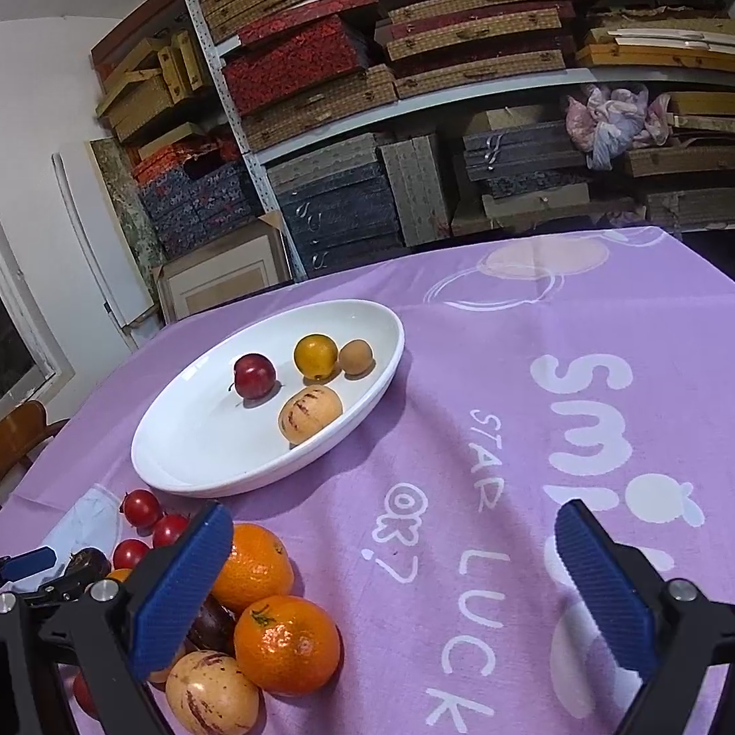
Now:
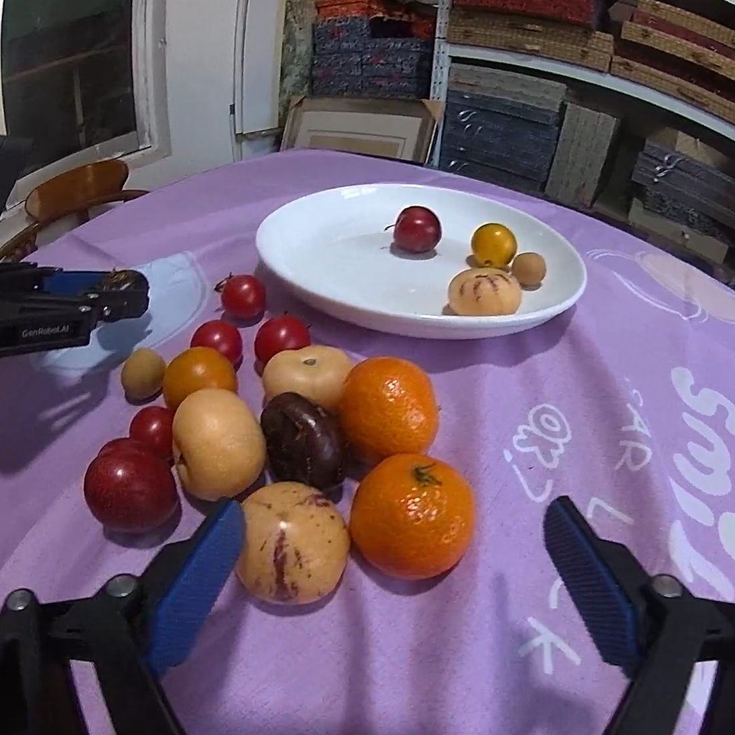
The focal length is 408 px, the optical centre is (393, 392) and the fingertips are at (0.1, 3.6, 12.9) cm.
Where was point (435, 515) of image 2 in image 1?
[283, 644]
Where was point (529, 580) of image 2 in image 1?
[418, 657]
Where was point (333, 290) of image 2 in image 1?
[197, 477]
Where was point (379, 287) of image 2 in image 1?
[236, 451]
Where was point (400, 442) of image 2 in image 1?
[251, 593]
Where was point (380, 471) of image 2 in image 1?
[238, 624]
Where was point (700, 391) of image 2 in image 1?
[569, 367]
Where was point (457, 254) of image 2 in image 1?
[296, 377]
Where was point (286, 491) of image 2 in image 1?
[185, 661]
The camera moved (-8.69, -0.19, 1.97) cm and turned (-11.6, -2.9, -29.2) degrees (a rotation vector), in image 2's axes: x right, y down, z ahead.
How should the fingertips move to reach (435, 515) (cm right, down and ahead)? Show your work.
In image 1: (283, 644)
Lens distortion: too large to triangulate
Estimated depth ≈ 13.2 cm
Right of the camera = (x − centre x) × depth ÷ focal length = (435 − 393) × 13.2 ÷ 408 = 1.4 cm
Down from the camera = (y − centre y) × depth ÷ focal length = (515 − 392) × 13.2 ÷ 408 = 4.0 cm
Offset = (right, down, depth) − fingertips = (1.4, 4.0, 13.2) − (0.1, 3.6, 12.9) = (1.3, 0.4, 0.3) cm
Between the fingers? yes
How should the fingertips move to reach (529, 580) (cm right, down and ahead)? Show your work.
In image 1: (418, 657)
Lens distortion: too large to triangulate
Estimated depth ≈ 14.7 cm
Right of the camera ≈ 5.6 cm
Down from the camera ≈ 7.7 cm
Offset = (right, down, depth) − fingertips = (5.6, 7.7, 14.7) − (0.1, 3.6, 12.9) = (5.5, 4.1, 1.8) cm
Between the fingers? no
